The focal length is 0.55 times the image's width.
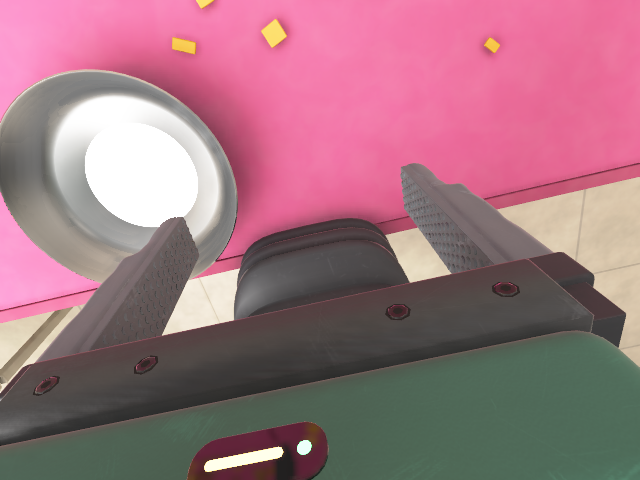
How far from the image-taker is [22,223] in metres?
0.515

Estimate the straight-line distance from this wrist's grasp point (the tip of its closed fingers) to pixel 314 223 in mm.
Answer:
451

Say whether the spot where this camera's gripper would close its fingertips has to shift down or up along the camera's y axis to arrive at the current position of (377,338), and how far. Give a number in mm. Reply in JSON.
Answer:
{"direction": "down", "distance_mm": 32}

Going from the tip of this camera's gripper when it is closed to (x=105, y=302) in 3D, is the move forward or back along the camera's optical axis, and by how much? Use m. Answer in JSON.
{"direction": "back", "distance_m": 0.067}

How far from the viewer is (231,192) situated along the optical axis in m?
0.530

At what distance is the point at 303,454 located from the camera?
0.047 m

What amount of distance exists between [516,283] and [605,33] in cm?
67.1

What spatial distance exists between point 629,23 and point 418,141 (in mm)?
335

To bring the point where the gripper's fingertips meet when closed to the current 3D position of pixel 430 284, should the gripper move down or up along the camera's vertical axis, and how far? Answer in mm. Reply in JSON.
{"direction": "down", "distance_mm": 23}

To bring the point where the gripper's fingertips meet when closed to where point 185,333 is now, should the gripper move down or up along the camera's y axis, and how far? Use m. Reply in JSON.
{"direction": "down", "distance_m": 0.034}

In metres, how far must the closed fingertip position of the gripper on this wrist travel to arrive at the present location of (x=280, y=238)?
0.439

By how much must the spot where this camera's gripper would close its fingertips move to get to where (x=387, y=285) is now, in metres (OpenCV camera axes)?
(0.118, 0.085, 0.378)

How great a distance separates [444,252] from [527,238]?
0.037 m

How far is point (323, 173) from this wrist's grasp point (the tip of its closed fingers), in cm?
42.2

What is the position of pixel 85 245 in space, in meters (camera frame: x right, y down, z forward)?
(-0.378, 0.009, 0.579)

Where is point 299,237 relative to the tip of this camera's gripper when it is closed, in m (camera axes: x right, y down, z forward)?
(-0.022, 0.010, 0.410)

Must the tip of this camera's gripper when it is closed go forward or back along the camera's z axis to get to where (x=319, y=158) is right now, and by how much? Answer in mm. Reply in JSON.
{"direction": "forward", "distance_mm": 398}

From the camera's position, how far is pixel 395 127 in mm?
568

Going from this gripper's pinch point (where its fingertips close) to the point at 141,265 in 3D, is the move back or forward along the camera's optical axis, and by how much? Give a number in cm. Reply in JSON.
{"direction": "back", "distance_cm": 4.6}

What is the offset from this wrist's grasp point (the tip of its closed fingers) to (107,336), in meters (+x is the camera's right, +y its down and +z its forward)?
(-0.050, 0.043, -0.079)
